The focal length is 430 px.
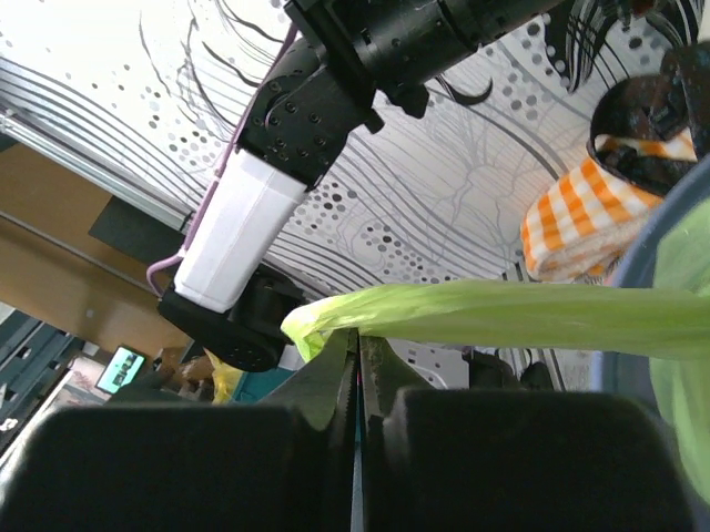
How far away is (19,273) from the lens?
3.20 metres

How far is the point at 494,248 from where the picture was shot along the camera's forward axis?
0.76m

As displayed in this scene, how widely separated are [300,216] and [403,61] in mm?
526

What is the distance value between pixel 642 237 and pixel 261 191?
23.1 cm

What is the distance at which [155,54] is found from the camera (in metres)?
0.60

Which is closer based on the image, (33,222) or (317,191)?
(317,191)

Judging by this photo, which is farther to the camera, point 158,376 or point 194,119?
point 158,376

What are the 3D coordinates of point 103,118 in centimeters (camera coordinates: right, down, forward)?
(-39.3, -24.0, 66.2)

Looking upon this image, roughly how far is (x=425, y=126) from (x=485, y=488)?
0.66 m

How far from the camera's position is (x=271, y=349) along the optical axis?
41.3 centimetres

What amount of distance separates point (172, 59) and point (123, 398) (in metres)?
2.64

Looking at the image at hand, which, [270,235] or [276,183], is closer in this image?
[276,183]

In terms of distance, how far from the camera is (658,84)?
1.656 ft

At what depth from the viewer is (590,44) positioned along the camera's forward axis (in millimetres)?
548

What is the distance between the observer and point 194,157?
0.69 meters

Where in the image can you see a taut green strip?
[499,315]

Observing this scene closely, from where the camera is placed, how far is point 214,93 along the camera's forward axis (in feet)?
2.05

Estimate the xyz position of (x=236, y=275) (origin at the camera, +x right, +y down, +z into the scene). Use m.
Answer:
(-0.099, 0.003, 0.358)
